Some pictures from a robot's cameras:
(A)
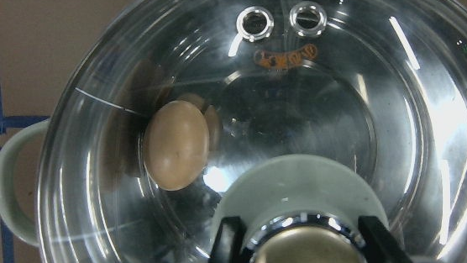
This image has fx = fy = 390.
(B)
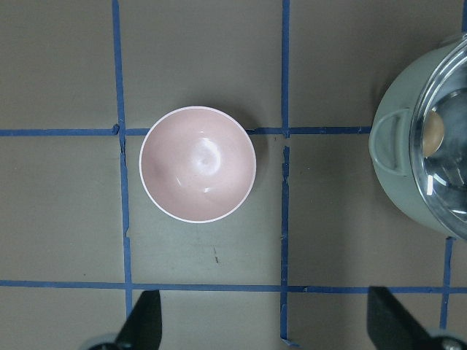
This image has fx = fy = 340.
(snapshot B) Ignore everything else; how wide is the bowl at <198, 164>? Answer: I'd estimate 0.148 meters.
